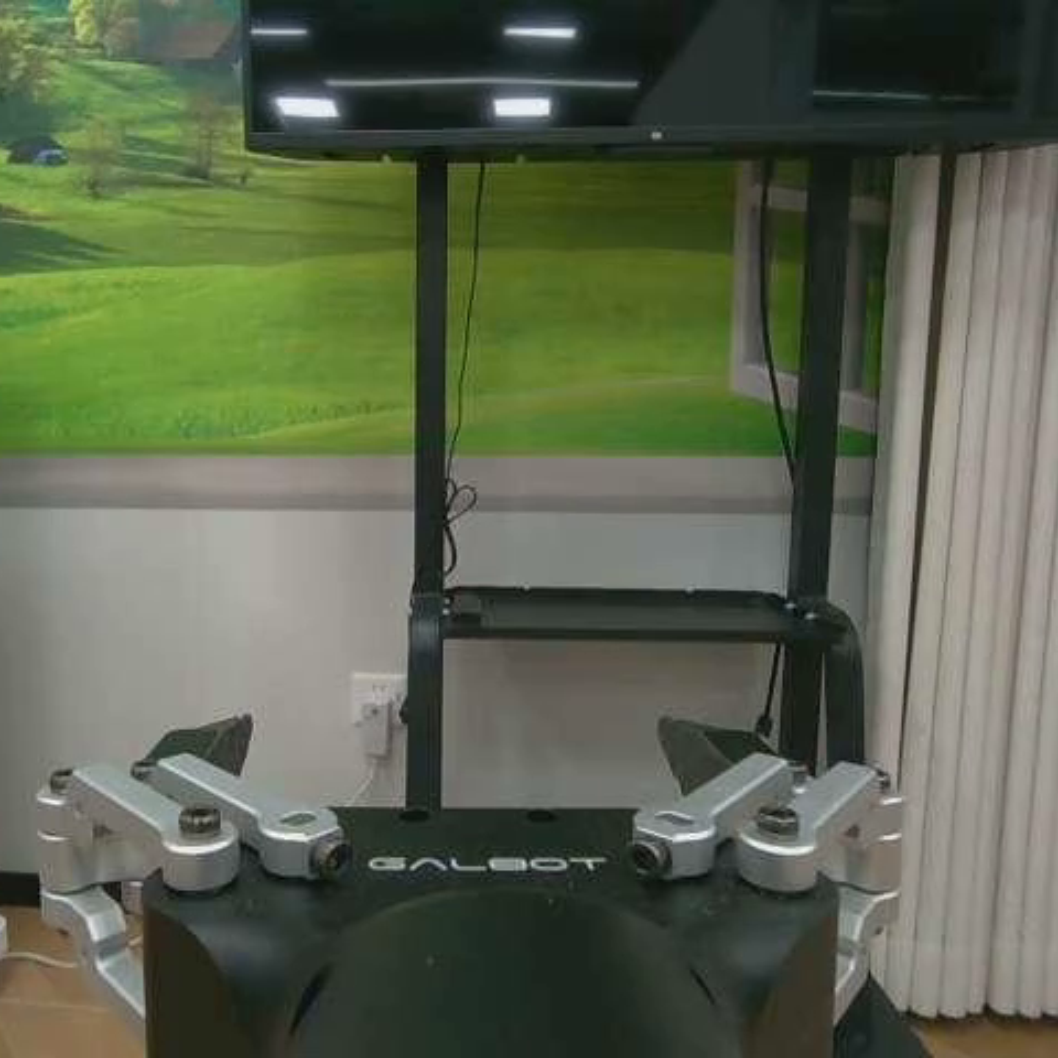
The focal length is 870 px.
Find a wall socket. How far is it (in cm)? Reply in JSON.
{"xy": [378, 693], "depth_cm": 136.3}
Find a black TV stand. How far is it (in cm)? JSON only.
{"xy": [814, 633], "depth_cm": 101.6}
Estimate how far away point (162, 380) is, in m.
1.34
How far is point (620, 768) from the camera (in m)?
1.35
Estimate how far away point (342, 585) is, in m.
1.35
